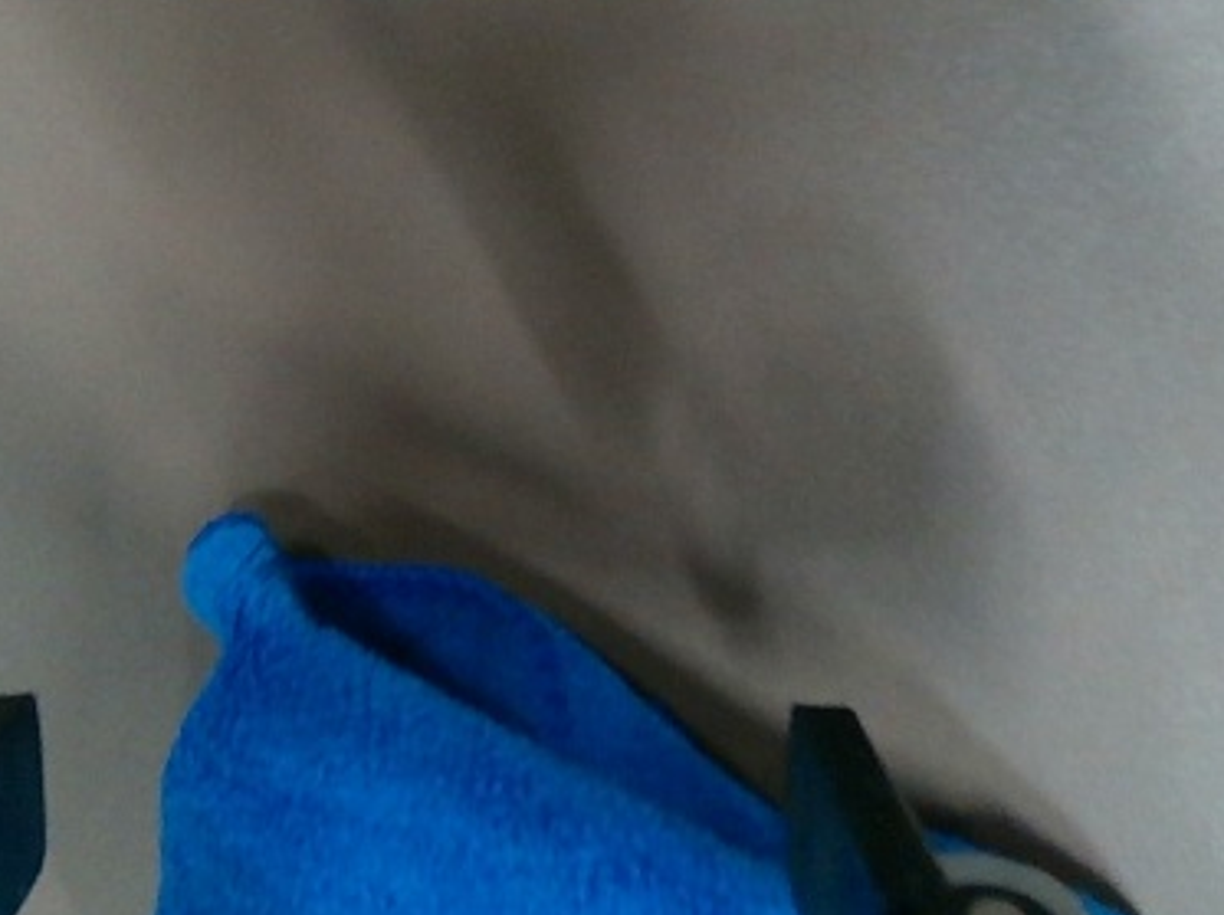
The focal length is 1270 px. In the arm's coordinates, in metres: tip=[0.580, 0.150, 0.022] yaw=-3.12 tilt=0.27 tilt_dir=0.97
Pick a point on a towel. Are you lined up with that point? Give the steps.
Towel: pixel (438, 857)
Spot straight below the gripper: (426, 732)
Error right in the picture ≈ 0.003 m
Error up in the picture ≈ -0.013 m
Picture right, in the arm's axes = (cos(yaw), sin(yaw)) = (cos(-3.12), sin(-3.12)) = (-1.000, -0.022)
Picture up, in the arm's axes = (-sin(yaw), cos(yaw)) = (0.022, -1.000)
Move = error right × picture right + error up × picture up = 0.003 × (-1.000, -0.022) + (-0.013) × (0.022, -1.000) = (-0.003, 0.013) m
Goal = tip + move = (0.580, 0.150) + (-0.003, 0.013) = (0.577, 0.163) m
Length of the move = √((-0.003)² + 0.013²) = 0.013 m
Lined up (within 0.02 m)? 0.013 < 0.02, so yes
